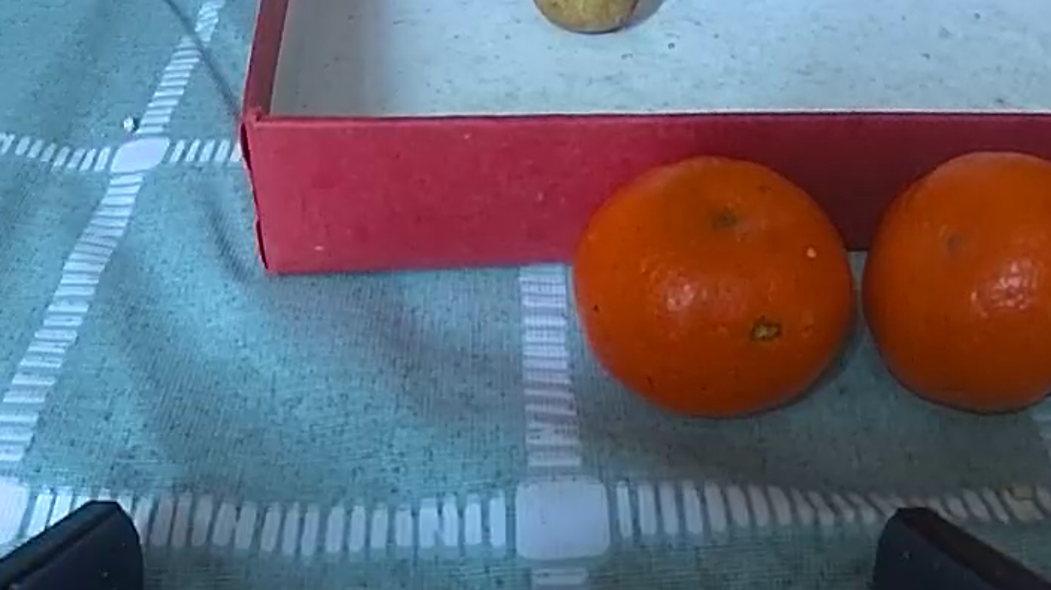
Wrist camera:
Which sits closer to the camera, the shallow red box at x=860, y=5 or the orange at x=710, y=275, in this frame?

the orange

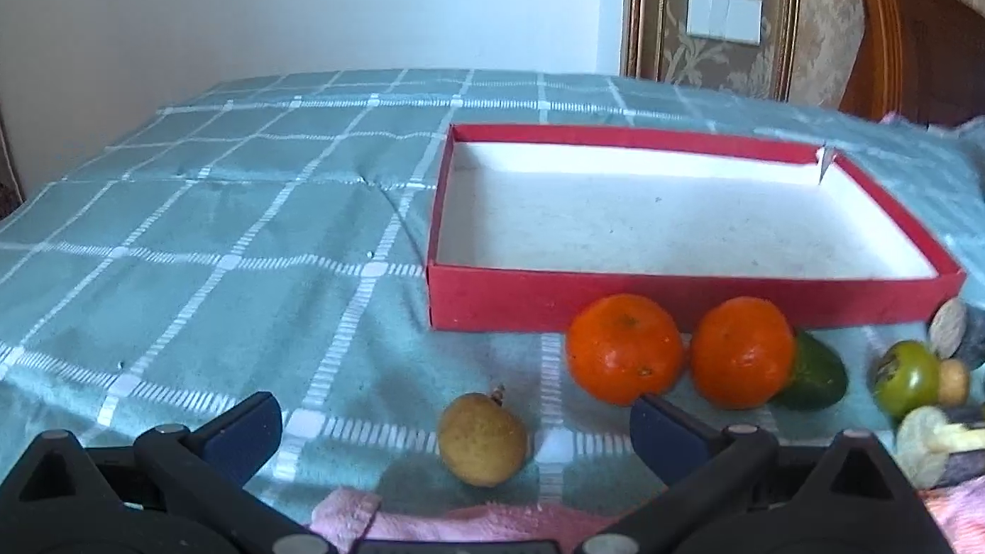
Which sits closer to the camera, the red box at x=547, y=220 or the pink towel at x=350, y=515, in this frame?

the pink towel

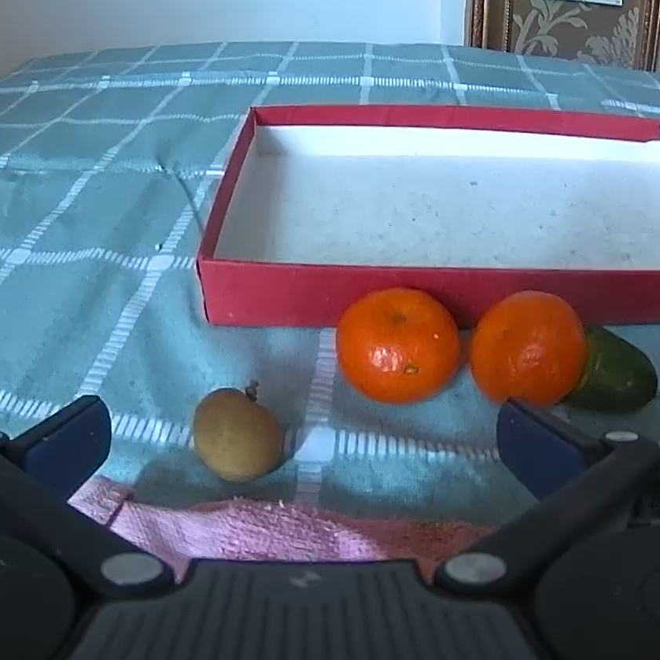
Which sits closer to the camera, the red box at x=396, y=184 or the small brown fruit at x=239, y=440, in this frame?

the small brown fruit

